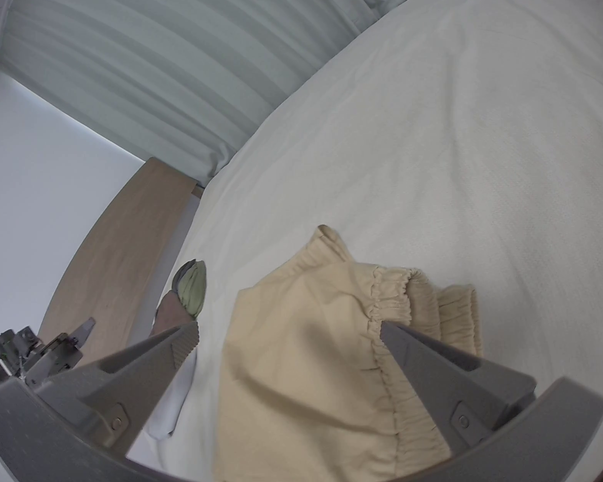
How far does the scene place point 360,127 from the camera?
0.29 metres

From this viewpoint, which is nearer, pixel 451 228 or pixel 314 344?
pixel 451 228

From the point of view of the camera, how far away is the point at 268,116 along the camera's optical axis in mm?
1005

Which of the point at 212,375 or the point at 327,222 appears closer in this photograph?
the point at 327,222

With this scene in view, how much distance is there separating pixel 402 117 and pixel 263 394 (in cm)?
36.1

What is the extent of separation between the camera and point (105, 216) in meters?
0.76

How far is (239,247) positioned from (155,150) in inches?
47.21

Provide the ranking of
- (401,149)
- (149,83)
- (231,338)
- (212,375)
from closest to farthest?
(401,149), (231,338), (212,375), (149,83)

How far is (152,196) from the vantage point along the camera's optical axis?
1.01 m

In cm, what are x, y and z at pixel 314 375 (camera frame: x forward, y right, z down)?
(14.3, 1.2, 10.7)

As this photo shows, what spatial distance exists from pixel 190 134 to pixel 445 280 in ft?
4.57

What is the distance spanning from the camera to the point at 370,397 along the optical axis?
0.11 m

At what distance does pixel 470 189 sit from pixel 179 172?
5.064 ft

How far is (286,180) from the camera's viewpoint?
1.305 feet

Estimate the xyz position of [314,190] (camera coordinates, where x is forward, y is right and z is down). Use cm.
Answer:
(30.4, 2.1, -7.8)

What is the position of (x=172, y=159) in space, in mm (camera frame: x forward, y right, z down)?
(1107, -858, -537)

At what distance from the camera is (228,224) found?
541mm

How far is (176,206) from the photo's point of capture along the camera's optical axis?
1114 millimetres

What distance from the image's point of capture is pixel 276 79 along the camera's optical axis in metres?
0.84

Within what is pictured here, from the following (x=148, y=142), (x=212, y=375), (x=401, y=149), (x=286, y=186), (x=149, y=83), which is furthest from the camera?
(x=148, y=142)

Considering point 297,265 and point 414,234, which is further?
point 297,265

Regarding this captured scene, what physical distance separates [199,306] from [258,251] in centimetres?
23.9

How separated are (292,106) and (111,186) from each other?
116.7 cm
